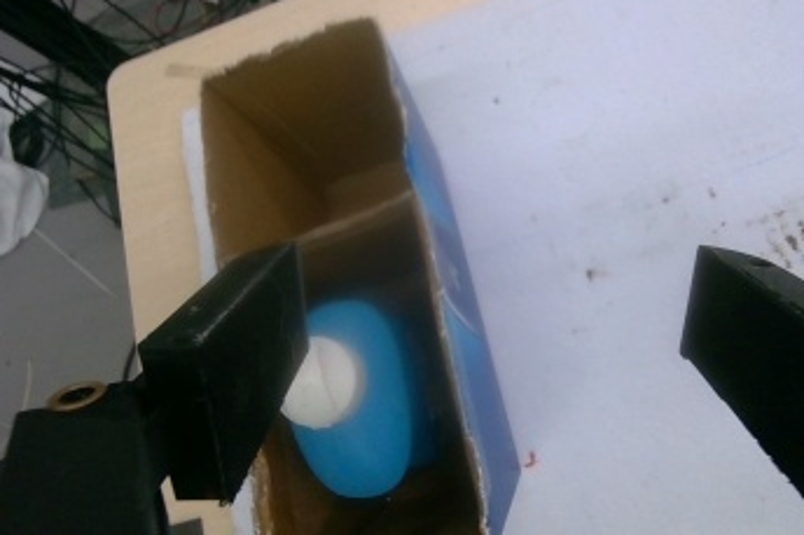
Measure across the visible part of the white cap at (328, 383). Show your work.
Physical size ≈ 3.1 cm
Endpoints: (311, 426), (344, 344)
Apparent size = √((344 − 311)² + (426 − 344)²) = 88 px
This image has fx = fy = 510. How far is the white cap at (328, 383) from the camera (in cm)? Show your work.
Distance = focal length × physical size ÷ apparent size = 510 × 3.1 ÷ 88 = 18.0 cm
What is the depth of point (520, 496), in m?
0.346
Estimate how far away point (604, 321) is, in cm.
35.8
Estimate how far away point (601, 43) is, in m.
0.398
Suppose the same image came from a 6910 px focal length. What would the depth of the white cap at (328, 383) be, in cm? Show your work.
Distance = focal length × physical size ÷ apparent size = 6910 × 3.1 ÷ 88 = 243.4 cm
